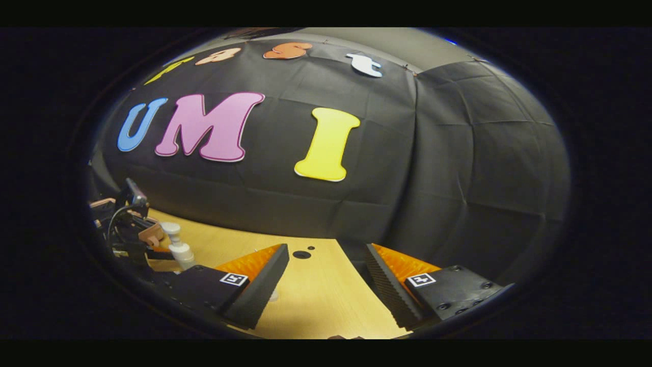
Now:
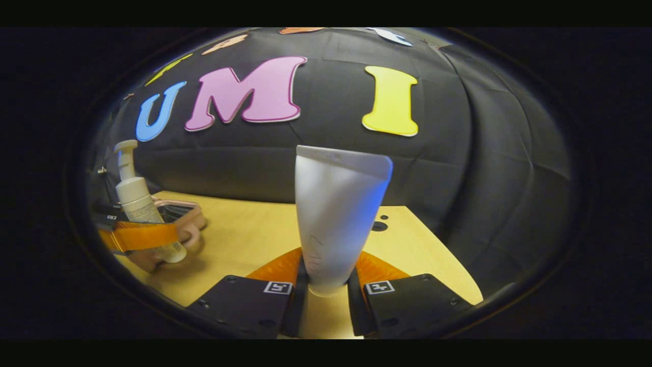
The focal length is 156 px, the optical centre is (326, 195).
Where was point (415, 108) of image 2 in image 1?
[348, 153]
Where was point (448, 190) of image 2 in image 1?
[382, 226]
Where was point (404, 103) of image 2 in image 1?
[337, 149]
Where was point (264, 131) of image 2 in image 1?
[215, 167]
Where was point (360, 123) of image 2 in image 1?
[293, 168]
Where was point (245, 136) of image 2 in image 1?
[199, 170]
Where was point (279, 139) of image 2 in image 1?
[225, 177]
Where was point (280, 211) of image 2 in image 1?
[223, 234]
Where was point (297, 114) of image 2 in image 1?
[242, 157]
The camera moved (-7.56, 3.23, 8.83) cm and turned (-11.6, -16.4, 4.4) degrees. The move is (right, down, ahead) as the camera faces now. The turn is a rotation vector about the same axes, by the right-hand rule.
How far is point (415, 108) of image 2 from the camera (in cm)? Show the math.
In image 1: (348, 153)
Lens distortion: too large to triangulate
Depth: about 31.7 cm
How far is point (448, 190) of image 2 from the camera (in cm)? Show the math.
In image 1: (382, 226)
Lens distortion: too large to triangulate
Depth: about 48.6 cm
